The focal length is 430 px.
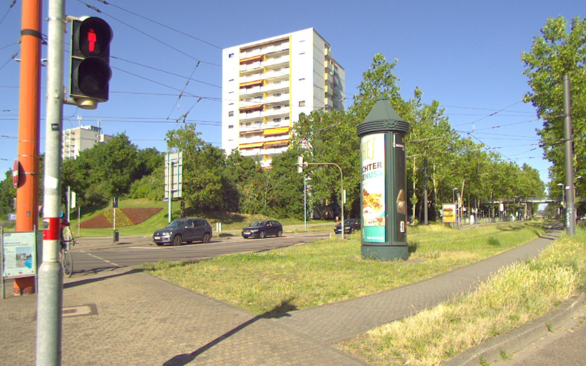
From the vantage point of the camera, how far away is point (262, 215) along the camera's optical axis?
59909 millimetres

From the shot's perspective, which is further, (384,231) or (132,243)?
(132,243)

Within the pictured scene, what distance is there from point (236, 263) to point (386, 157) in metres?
5.80

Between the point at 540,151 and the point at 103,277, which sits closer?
the point at 103,277

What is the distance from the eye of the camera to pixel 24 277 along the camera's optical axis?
8.47m

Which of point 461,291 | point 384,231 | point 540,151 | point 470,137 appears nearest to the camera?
point 461,291

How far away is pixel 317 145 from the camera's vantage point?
72.3m

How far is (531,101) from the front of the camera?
29.8m

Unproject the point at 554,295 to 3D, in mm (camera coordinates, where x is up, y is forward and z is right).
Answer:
(-1741, 7246, 4168)

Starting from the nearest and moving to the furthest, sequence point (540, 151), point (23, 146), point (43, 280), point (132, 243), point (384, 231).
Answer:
point (23, 146)
point (43, 280)
point (384, 231)
point (132, 243)
point (540, 151)

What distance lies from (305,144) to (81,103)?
74.0 m

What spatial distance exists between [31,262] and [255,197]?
2084 inches

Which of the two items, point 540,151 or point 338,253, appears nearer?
point 338,253

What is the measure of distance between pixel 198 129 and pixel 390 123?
42.1 meters

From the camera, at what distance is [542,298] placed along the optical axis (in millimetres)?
6828

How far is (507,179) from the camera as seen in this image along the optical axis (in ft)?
270

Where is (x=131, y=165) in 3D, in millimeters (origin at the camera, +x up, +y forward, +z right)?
(2499, 62286, -23932)

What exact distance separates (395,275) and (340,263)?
2736 mm

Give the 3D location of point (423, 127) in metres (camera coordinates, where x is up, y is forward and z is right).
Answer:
(5.00, 42.25, 12.27)

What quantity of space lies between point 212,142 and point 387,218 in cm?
6102

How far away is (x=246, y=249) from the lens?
19.7m

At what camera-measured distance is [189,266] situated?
12456mm

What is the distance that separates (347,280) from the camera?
353 inches
